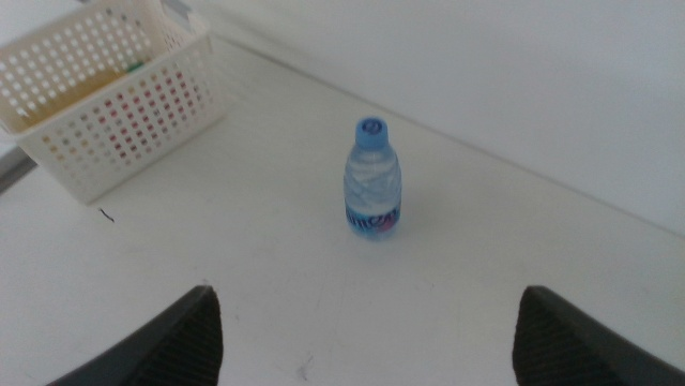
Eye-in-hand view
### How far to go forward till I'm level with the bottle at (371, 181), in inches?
14.6 inches

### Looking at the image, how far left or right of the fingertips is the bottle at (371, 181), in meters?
0.024 meters to the right

